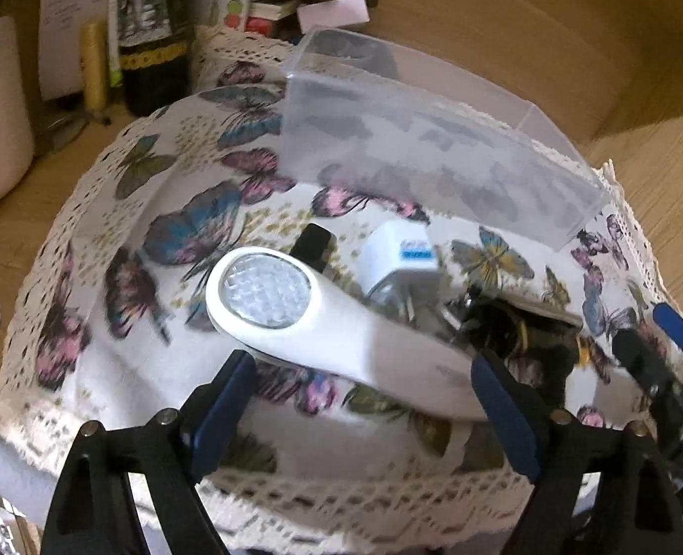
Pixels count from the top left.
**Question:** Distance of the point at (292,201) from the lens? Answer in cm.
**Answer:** I'd estimate 17.5 centimeters.

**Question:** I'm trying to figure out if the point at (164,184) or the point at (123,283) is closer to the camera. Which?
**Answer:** I'd say the point at (123,283).

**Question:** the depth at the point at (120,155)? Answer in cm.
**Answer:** Somewhere near 16.6 centimeters.

